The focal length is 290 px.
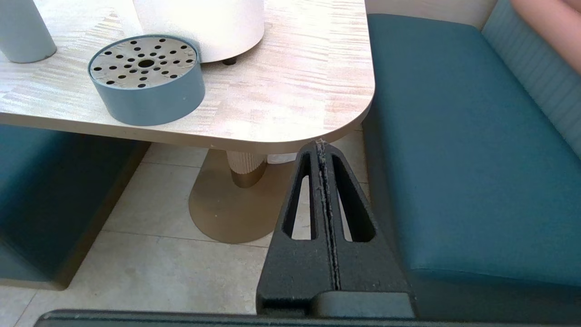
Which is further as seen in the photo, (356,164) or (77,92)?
(356,164)

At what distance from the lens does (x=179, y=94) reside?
1.091 feet

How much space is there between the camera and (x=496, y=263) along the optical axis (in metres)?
0.566

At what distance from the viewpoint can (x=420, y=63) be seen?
1042mm

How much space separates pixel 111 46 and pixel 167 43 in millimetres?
65

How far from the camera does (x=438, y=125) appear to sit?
0.823m

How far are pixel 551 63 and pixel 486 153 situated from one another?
15.96 inches

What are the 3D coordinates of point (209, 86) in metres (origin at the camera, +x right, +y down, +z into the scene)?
(-0.109, -0.104, 0.394)

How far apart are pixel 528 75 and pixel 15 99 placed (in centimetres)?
130.6

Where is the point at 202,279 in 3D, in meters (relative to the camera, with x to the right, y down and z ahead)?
(-0.284, 0.371, 0.944)

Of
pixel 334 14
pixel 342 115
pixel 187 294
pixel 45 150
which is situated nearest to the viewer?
pixel 342 115

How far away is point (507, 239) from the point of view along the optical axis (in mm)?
595

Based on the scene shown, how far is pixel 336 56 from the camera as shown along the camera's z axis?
460 millimetres

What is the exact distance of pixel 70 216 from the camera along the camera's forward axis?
0.858 metres

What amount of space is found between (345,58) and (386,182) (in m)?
0.402

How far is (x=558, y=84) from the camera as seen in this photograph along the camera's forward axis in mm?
848

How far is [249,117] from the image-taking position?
356 millimetres

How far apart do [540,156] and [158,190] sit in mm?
1251

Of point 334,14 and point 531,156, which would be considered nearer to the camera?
point 334,14

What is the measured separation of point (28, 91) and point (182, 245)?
748mm

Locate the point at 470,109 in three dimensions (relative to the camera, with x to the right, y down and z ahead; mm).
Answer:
(543, -166, 878)

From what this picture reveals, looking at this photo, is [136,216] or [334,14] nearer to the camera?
[334,14]

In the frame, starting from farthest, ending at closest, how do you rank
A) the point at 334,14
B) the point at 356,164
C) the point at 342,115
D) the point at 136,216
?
1. the point at 356,164
2. the point at 136,216
3. the point at 334,14
4. the point at 342,115
